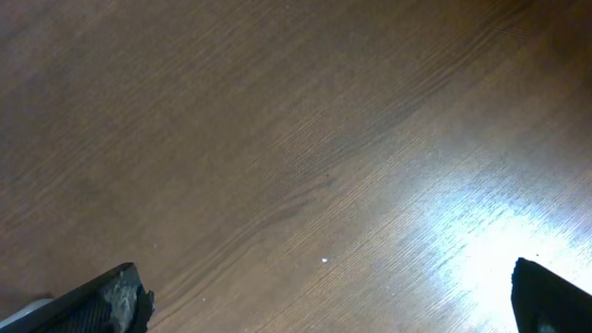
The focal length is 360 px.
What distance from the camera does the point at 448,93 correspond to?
0.381m

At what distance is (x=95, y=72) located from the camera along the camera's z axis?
36.2cm

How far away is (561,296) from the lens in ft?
0.236

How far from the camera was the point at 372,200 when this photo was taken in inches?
15.14

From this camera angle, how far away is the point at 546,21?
382mm

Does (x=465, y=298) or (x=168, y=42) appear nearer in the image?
(x=168, y=42)

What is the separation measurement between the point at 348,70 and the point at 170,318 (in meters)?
0.319

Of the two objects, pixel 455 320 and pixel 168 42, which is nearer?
pixel 168 42

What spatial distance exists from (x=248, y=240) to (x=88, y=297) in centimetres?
30.8

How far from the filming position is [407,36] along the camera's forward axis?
0.375 m

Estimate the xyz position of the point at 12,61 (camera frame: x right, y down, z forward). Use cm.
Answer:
(-27.7, -10.4, 35.8)

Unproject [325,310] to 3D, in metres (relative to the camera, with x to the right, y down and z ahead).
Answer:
(0.033, 0.155, 0.390)

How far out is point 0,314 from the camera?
372 mm

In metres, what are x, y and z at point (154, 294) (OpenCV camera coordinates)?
(-0.144, 0.132, 0.378)

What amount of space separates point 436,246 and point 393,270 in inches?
2.17

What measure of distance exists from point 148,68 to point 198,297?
24.0 cm

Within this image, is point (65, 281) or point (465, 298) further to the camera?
point (465, 298)

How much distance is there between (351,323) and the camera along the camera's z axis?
0.392m

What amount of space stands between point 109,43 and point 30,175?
153mm

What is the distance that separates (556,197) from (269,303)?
0.345m

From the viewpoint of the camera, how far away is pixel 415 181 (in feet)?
1.265
